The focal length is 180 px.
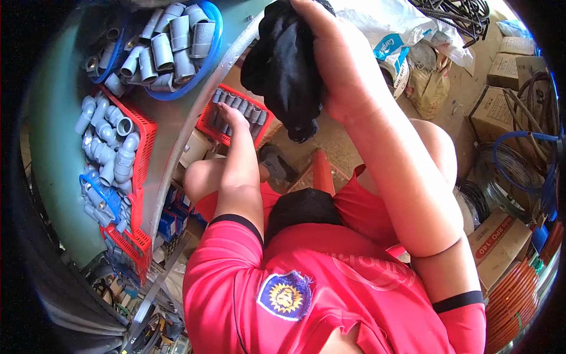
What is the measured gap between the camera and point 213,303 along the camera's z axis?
140mm

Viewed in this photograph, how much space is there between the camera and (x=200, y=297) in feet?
0.472

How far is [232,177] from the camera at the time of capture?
0.393 m

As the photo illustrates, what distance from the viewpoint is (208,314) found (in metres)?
0.131

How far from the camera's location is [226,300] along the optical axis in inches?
5.71

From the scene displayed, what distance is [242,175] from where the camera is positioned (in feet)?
1.335

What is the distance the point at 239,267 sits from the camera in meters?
0.191

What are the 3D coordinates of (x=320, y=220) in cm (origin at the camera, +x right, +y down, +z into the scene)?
(6.0, 8.5, 39.0)

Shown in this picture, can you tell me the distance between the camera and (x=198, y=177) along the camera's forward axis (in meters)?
0.451

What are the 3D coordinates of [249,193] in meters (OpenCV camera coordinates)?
(-0.087, 0.024, 0.362)

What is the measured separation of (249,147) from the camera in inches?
19.54

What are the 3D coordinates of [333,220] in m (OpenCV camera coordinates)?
(0.091, 0.086, 0.390)

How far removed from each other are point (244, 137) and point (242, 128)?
4.1 centimetres
